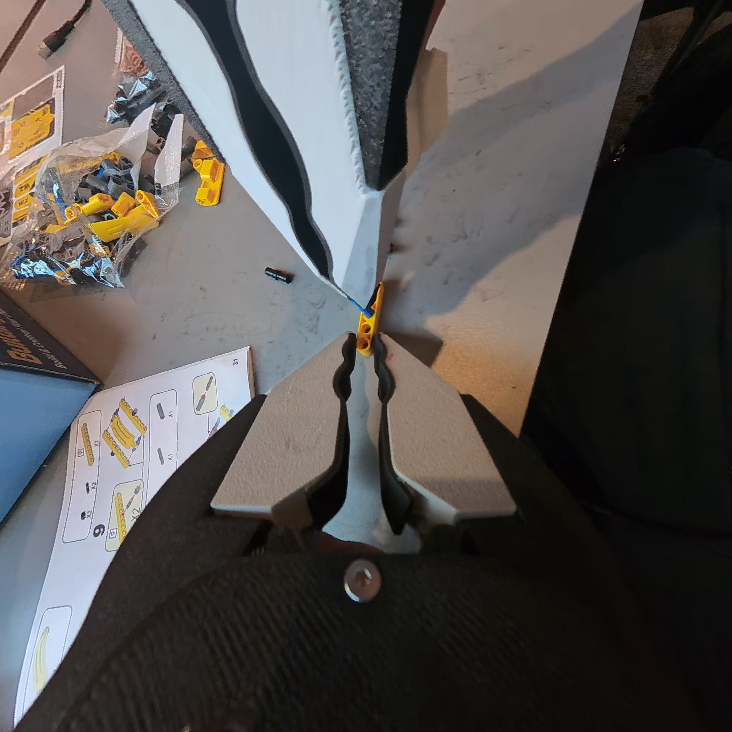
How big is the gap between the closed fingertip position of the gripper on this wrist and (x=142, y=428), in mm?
140

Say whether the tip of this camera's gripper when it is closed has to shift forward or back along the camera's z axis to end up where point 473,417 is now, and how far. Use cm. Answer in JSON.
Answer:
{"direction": "back", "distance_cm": 6.5}

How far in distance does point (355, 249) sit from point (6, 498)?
24.8 centimetres

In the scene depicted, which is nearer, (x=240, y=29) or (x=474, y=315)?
(x=240, y=29)

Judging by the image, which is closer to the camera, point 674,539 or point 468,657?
point 468,657

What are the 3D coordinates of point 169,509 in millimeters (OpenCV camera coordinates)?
(-41, 30, 64)

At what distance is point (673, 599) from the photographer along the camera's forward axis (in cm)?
17.9

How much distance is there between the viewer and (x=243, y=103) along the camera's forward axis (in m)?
0.078

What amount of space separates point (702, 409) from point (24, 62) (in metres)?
0.673

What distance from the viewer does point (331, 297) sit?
16.7 centimetres

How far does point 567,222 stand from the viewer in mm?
144

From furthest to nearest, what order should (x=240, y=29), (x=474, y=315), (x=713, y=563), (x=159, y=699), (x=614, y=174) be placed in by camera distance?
(x=614, y=174)
(x=713, y=563)
(x=474, y=315)
(x=240, y=29)
(x=159, y=699)

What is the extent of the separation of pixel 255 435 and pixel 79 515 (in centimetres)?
17.0

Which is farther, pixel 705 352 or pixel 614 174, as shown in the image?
pixel 614 174

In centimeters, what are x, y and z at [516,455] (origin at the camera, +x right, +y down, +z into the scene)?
(3.7, 2.2, 7.6)

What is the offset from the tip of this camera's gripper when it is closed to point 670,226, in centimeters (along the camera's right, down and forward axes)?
(20.0, -7.7, 5.0)

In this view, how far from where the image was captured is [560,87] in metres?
0.161

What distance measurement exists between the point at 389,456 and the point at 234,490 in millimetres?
36

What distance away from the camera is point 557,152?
0.503 ft

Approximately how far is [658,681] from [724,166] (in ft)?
1.004

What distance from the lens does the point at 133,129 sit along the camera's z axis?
0.661 ft

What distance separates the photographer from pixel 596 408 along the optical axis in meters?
0.222

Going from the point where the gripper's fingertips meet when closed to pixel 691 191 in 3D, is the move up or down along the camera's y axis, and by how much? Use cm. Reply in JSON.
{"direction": "up", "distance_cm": 10.0}

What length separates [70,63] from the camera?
0.299 m

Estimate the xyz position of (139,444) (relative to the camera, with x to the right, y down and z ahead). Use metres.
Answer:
(-0.128, 0.044, 0.174)

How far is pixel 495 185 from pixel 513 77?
0.069 metres

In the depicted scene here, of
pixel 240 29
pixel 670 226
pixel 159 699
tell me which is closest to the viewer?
pixel 159 699
